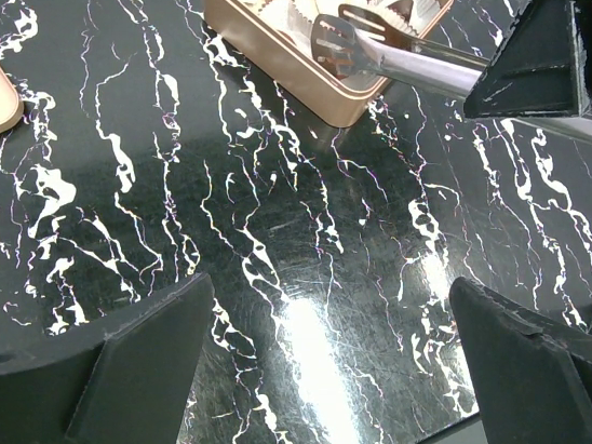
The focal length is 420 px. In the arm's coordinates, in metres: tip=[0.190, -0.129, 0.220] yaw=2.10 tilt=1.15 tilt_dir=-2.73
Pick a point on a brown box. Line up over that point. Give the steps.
Brown box: at (337, 105)
Where the gripper would land: (268, 322)
Offset right in the image ~ 0.046 m
Offset up in the image ~ 0.187 m
Image right, in the arm's axes = (cos(yaw), sin(yaw)) = (cos(2.10), sin(2.10)) = (-0.505, 0.863)
Image up, in the arm's axes = (-sin(yaw), cos(yaw)) = (-0.863, -0.505)
Move = offset right * image right + offset up * image up = 0.046 * (-0.505, 0.863) + 0.187 * (-0.863, -0.505) = (-0.185, -0.055) m
Target = tip + move = (0.190, -0.129) + (-0.185, -0.055) = (0.005, -0.184) m
Distance to move = sqrt((-0.185)**2 + (-0.055)**2) = 0.193 m
Lined up before moving (within 0.02 m)? 0.193 >= 0.02, so no
